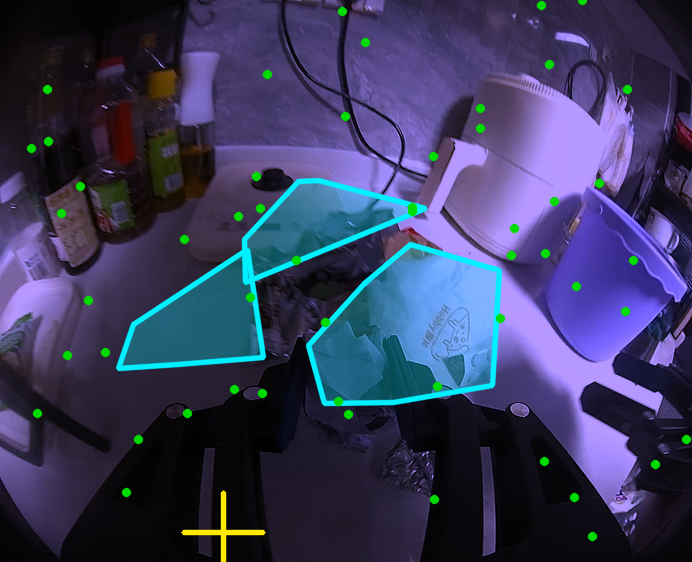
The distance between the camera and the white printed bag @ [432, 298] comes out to 18.3 cm.
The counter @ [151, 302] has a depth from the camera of 18.9 cm.
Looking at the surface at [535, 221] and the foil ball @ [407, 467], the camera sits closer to the foil ball @ [407, 467].
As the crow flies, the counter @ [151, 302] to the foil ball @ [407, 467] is 23.1 cm.
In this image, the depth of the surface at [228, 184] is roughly 30.9 cm.
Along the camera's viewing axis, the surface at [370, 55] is 30.1 cm out.
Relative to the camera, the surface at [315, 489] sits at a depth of 11.8 cm.
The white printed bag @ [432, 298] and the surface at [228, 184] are 28.5 cm apart.
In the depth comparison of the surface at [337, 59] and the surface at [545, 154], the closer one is the surface at [545, 154].
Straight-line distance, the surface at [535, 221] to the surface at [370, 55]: 34.1 cm.
